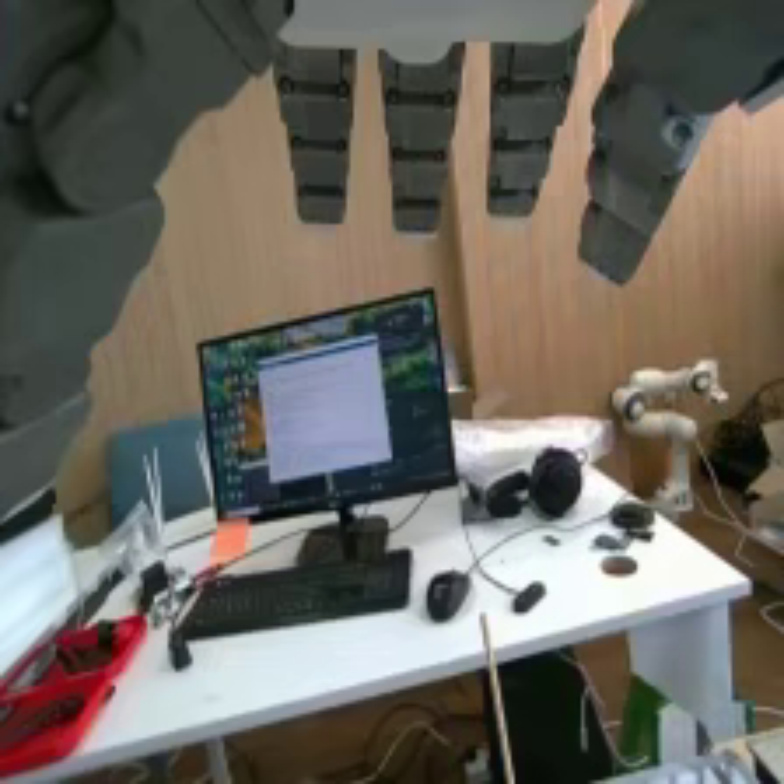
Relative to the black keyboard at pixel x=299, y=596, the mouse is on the right in the image.
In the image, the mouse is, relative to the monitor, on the right.
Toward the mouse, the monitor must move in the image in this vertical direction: down.
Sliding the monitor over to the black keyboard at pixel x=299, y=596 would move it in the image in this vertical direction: down.
